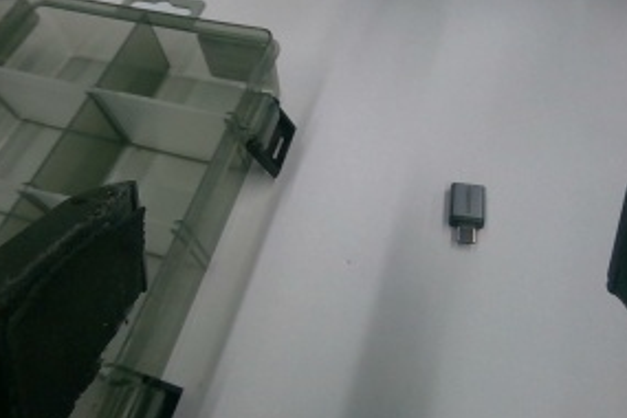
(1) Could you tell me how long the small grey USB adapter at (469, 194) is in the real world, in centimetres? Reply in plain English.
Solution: Physically, the small grey USB adapter at (469, 194) is about 2.4 centimetres in length.
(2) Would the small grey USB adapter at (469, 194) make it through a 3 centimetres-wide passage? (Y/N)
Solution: Y
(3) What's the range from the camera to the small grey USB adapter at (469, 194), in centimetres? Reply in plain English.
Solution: The estimated depth of the small grey USB adapter at (469, 194) from the camera is 20.5 centimetres.
